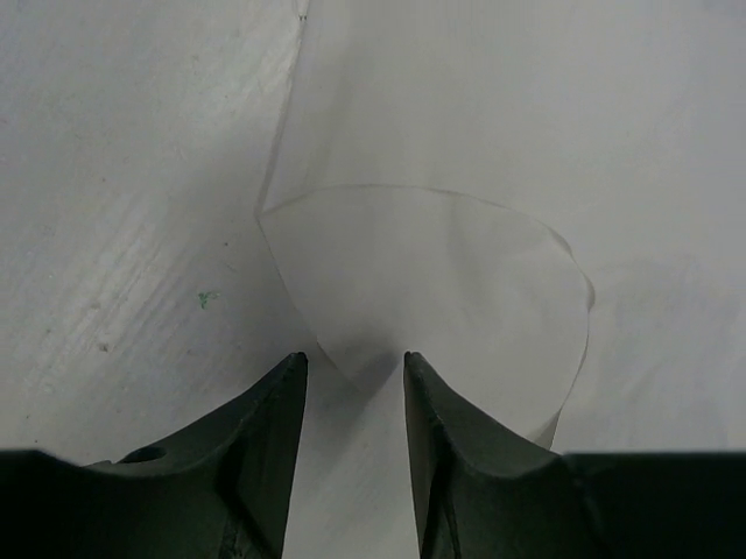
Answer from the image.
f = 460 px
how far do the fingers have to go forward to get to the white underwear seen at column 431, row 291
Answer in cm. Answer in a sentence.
In the pointing direction, the distance still to close between the jaws and the white underwear seen at column 431, row 291 is 2.0 cm.
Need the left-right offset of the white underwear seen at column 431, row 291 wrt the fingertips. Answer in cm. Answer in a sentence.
The lateral shift required before the jaws line up with the white underwear seen at column 431, row 291 is 2.6 cm to the right.
